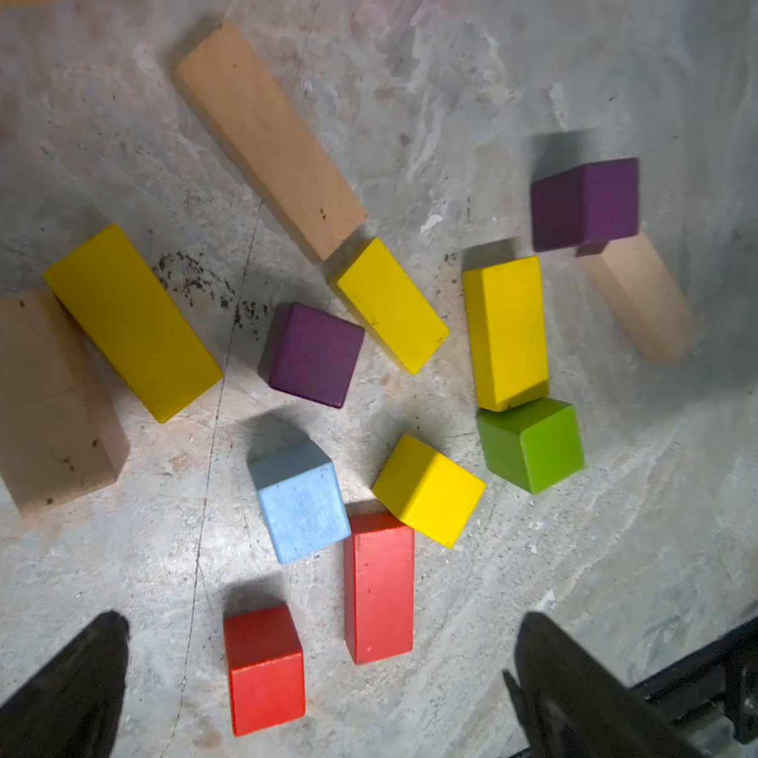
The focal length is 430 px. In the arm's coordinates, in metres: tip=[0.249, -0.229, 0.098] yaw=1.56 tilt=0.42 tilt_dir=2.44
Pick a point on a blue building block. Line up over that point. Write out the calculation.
Blue building block: at (296, 475)
Spot straight below the gripper: (272, 508)
Error right in the picture ≈ 0.009 m
Error up in the picture ≈ 0.010 m
Picture right, in the arm's axes = (cos(yaw), sin(yaw)) = (cos(1.56), sin(1.56)) = (0.011, 1.000)
Picture up, in the arm's axes = (-sin(yaw), cos(yaw)) = (-1.000, 0.011)
Move = error right × picture right + error up × picture up = 0.009 × (0.011, 1.000) + 0.010 × (-1.000, 0.011) = (-0.010, 0.009) m
Goal = tip + move = (0.249, -0.229) + (-0.010, 0.009) = (0.239, -0.220) m
Distance to move = √((-0.010)² + 0.009²) = 0.013 m
Lined up before the move (within 0.02 m)? 0.013 < 0.02, so yes
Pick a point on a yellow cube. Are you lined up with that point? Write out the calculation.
Yellow cube: at (107, 285)
Spot straight below the gripper: (272, 508)
Error right in the picture ≈ -0.052 m
Error up in the picture ≈ 0.073 m
Picture right, in the arm's axes = (cos(yaw), sin(yaw)) = (cos(1.56), sin(1.56)) = (0.011, 1.000)
Picture up, in the arm's axes = (-sin(yaw), cos(yaw)) = (-1.000, 0.011)
Move = error right × picture right + error up × picture up = -0.052 × (0.011, 1.000) + 0.073 × (-1.000, 0.011) = (-0.074, -0.051) m
Goal = tip + move = (0.249, -0.229) + (-0.074, -0.051) = (0.175, -0.280) m
Distance to move = √((-0.074)² + (-0.051)²) = 0.090 m
Lined up (within 0.02 m)? 0.090 ≥ 0.02, so no
